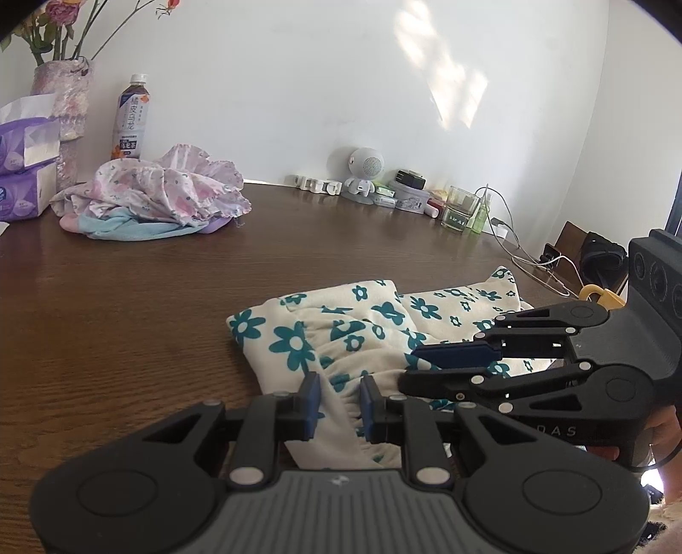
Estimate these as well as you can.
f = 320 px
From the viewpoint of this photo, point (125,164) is 309 millimetres away.
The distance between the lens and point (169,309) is 221 millimetres.
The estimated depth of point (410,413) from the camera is 96 millimetres.
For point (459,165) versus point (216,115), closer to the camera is point (216,115).
